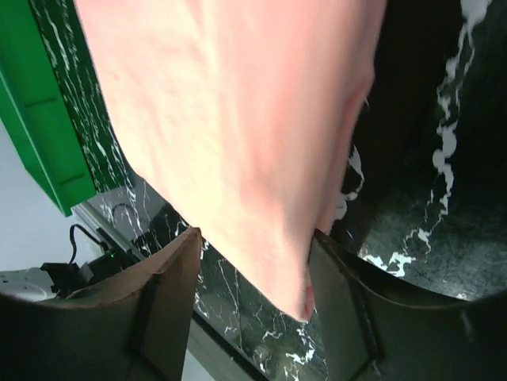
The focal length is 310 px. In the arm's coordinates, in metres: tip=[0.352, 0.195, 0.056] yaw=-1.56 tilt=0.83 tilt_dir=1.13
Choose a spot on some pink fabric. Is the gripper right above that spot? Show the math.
Pink fabric: at (234, 98)
Going straight down, the gripper lands at: (274, 220)
Gap right in the image ≈ -0.033 m
Gap up in the image ≈ 0.054 m
Image right, in the arm's axes = (cos(yaw), sin(yaw)) = (cos(-1.56), sin(-1.56)) = (0.011, -1.000)
Image up, in the arm's axes = (-sin(yaw), cos(yaw)) = (1.000, 0.011)
Move = gap right · image right + gap up · image up = -0.033 · (0.011, -1.000) + 0.054 · (1.000, 0.011) = (0.054, 0.034) m
Goal = tip + move = (0.352, 0.195) + (0.054, 0.034) = (0.406, 0.229) m
Length of the move = √(0.054² + 0.034²) = 0.064 m
Lined up (within 0.02 m)? 0.064 ≥ 0.02, so no
